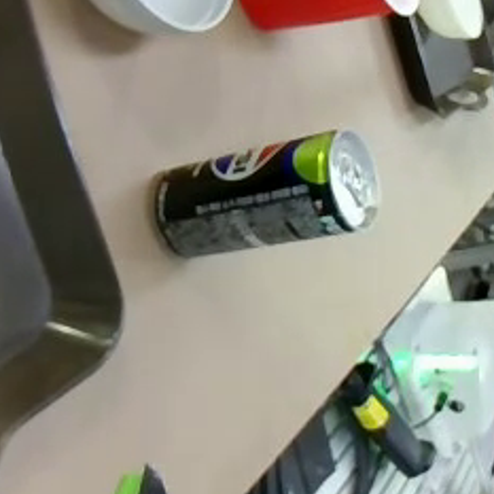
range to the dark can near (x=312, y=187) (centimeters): 37.5
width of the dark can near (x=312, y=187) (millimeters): 50
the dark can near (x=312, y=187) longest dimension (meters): 0.127
